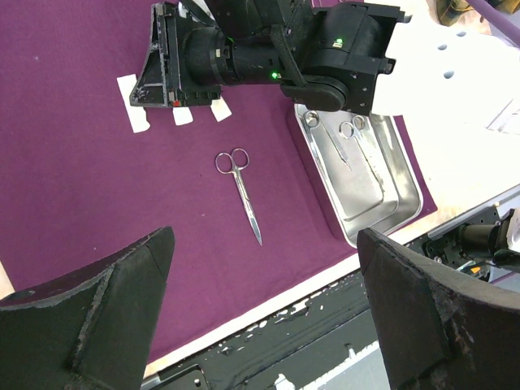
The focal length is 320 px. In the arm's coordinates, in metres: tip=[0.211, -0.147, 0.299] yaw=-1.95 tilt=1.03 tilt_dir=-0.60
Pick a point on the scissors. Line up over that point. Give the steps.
Scissors: pixel (236, 168)
Spot straight below the gripper: (195, 234)
Gap right in the image ≈ 0.053 m
Gap up in the image ≈ 0.091 m
Image right, in the arm's axes = (cos(yaw), sin(yaw)) = (cos(-1.95), sin(-1.95)) = (-0.370, -0.929)
Image up, in the arm's axes = (-sin(yaw), cos(yaw)) = (0.929, -0.370)
Move = gap right × image right + gap up × image up = 0.053 × (-0.370, -0.929) + 0.091 × (0.929, -0.370) = (0.065, -0.083) m
Target = tip + move = (0.211, -0.147) + (0.065, -0.083) = (0.276, -0.230) m
Length of the move = √(0.065² + (-0.083)²) = 0.105 m
Already lined up (within 0.02 m)? 0.105 ≥ 0.02, so no
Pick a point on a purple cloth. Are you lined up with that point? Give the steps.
Purple cloth: pixel (89, 186)
Spot straight below the gripper: (195, 234)
Gap right in the image ≈ -0.128 m
Gap up in the image ≈ 0.058 m
Image right, in the arm's axes = (cos(yaw), sin(yaw)) = (cos(-1.95), sin(-1.95)) = (-0.370, -0.929)
Image up, in the arm's axes = (-sin(yaw), cos(yaw)) = (0.929, -0.370)
Move = gap right × image right + gap up × image up = -0.128 × (-0.370, -0.929) + 0.058 × (0.929, -0.370) = (0.101, 0.097) m
Target = tip + move = (0.211, -0.147) + (0.101, 0.097) = (0.312, -0.050) m
Length of the move = √(0.101² + 0.097²) = 0.140 m
Lined up (within 0.02 m)? 0.140 ≥ 0.02, so no
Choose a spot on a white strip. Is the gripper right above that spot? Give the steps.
White strip: pixel (140, 123)
Spot straight below the gripper: (195, 234)
Gap right in the image ≈ -0.074 m
Gap up in the image ≈ 0.140 m
Image right, in the arm's axes = (cos(yaw), sin(yaw)) = (cos(-1.95), sin(-1.95)) = (-0.370, -0.929)
Image up, in the arm's axes = (-sin(yaw), cos(yaw)) = (0.929, -0.370)
Move = gap right × image right + gap up × image up = -0.074 × (-0.370, -0.929) + 0.140 × (0.929, -0.370) = (0.157, 0.017) m
Target = tip + move = (0.211, -0.147) + (0.157, 0.017) = (0.368, -0.130) m
Length of the move = √(0.157² + 0.017²) = 0.158 m
Lined up (within 0.02 m)? 0.158 ≥ 0.02, so no
